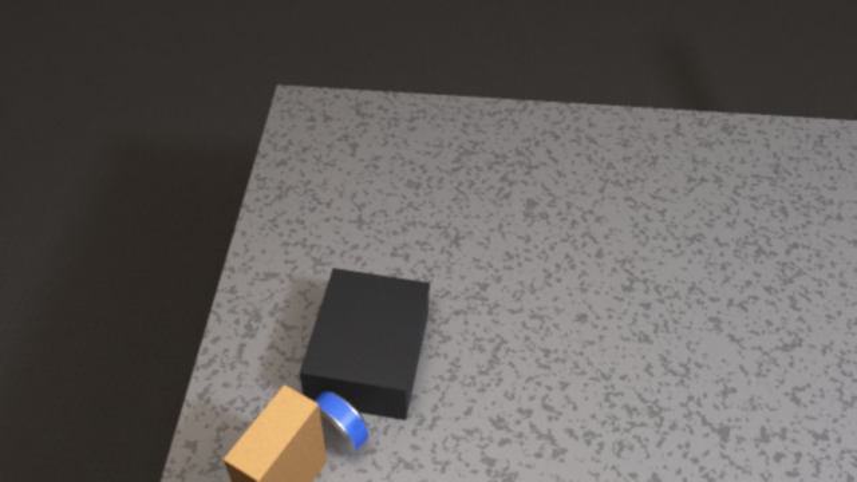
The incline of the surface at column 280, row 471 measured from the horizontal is 90°.
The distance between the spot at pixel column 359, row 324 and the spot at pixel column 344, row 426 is 6.0 inches.
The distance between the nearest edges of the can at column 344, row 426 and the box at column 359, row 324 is 0.3 inches.
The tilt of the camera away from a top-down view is 41°.
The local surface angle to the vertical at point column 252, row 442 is 90°.
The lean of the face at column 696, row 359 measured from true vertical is 90°.
